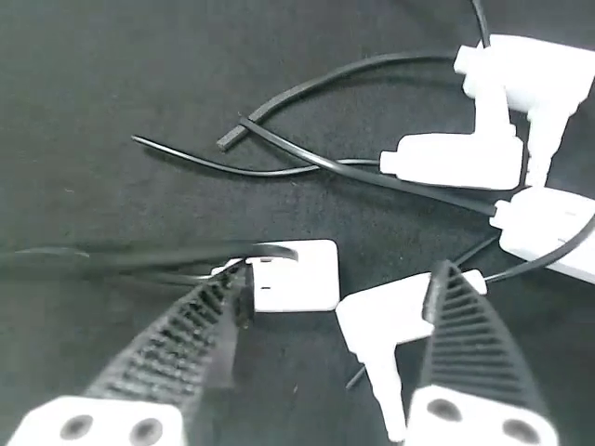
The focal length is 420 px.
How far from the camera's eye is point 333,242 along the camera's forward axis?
18.5 centimetres

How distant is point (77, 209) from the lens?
0.22m

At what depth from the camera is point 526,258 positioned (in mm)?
181

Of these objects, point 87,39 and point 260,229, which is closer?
point 260,229

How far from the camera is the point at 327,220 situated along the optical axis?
20.3 cm

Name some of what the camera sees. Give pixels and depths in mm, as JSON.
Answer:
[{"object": "white plug", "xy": [386, 324], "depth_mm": 161}]

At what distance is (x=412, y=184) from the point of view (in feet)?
0.64

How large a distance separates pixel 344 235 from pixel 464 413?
12.7 cm

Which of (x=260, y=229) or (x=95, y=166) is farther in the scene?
(x=95, y=166)

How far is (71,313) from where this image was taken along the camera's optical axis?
20.7 centimetres

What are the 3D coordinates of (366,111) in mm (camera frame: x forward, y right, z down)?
(215, 38, -54)

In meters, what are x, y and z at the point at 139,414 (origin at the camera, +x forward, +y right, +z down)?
(0.073, -0.026, 0.034)

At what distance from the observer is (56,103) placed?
0.794 feet

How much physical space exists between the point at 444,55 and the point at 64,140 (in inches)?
8.16

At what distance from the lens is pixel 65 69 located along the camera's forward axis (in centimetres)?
24.8

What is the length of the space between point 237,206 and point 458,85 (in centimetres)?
12.6

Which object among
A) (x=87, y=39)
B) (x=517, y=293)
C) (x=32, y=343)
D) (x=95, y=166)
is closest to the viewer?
(x=517, y=293)

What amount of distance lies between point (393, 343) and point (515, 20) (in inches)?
6.91
